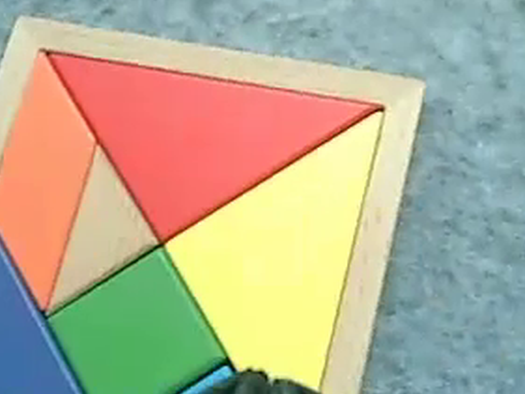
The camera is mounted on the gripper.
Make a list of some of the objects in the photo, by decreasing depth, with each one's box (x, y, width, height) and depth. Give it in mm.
- red triangle block: [49, 54, 332, 187]; 228 mm
- yellow triangle block: [50, 148, 107, 164]; 222 mm
- yellow triangle block: [166, 112, 217, 278]; 217 mm

